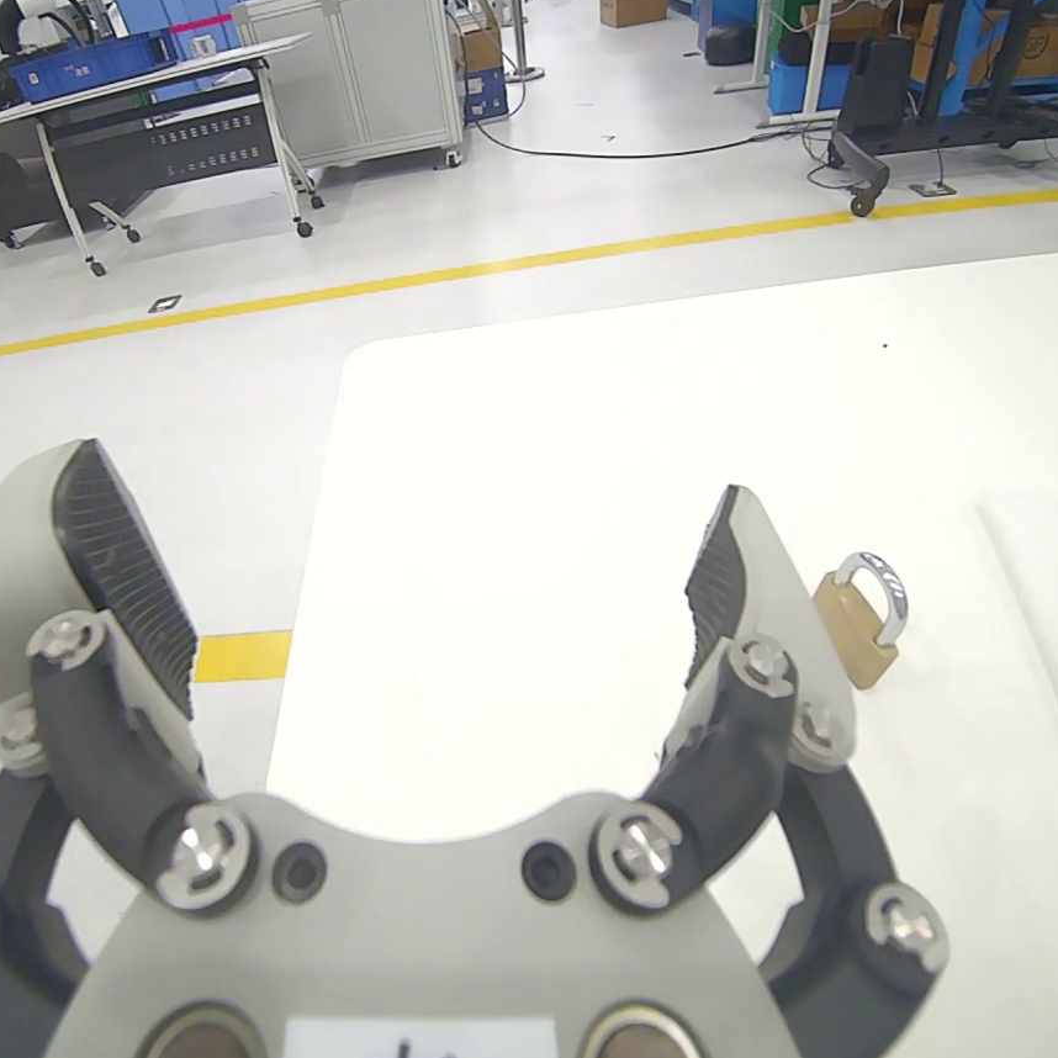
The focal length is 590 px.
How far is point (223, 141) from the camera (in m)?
2.580
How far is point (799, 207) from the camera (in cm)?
208.9
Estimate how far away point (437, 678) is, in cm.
30.3
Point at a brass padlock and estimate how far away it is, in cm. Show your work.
Pixel: (865, 643)
Edges: (842, 563), (891, 662)
Size in pixels = √((891 − 842)² + (662 − 563)²) = 110 px
True size ≈ 4.7 cm
Depth = focal length × true size / size in pixels = 590 × 4.7 / 110 = 25.2 cm
